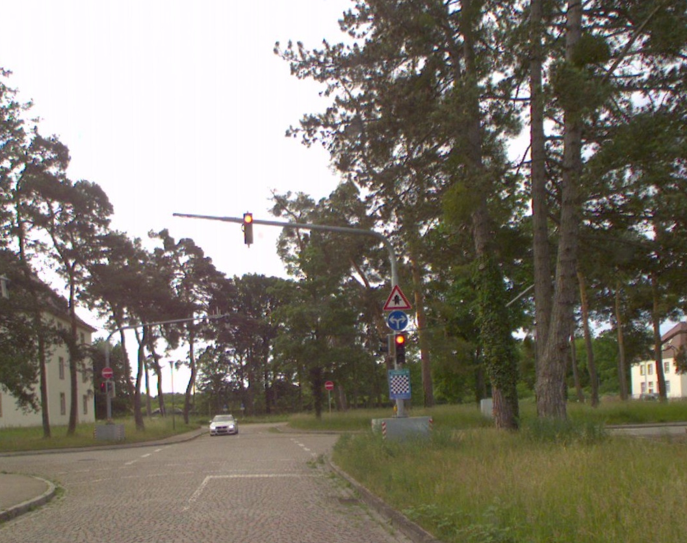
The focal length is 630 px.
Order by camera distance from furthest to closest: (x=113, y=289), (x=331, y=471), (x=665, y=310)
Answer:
(x=665, y=310)
(x=113, y=289)
(x=331, y=471)

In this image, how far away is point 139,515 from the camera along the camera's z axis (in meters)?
8.58

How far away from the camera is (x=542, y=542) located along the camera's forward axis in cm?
521

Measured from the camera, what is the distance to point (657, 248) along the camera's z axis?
63.8 ft

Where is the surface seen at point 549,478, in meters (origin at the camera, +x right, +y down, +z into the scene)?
(2.07, 2.10, 6.52)

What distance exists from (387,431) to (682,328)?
3389 centimetres

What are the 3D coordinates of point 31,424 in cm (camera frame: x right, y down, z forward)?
(-2885, 1351, 5335)

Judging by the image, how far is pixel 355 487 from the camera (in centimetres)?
1173

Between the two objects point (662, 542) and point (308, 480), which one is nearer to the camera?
point (662, 542)

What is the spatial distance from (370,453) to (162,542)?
312 inches

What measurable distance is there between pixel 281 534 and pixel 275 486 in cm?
513

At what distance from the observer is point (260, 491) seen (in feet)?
36.5

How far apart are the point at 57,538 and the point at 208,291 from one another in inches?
2260

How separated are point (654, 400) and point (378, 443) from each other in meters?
27.4

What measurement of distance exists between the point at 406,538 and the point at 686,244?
14920 millimetres

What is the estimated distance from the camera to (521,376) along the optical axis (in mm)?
19414

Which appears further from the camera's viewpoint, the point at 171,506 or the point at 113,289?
the point at 113,289

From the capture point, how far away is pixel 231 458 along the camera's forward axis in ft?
62.3

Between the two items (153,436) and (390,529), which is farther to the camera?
(153,436)

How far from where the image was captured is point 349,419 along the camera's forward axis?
41.9m

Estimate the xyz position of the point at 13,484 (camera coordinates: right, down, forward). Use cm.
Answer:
(-806, 498, 1378)

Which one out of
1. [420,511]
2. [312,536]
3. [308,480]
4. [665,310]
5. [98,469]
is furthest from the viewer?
[665,310]

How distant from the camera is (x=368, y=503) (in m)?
10.3
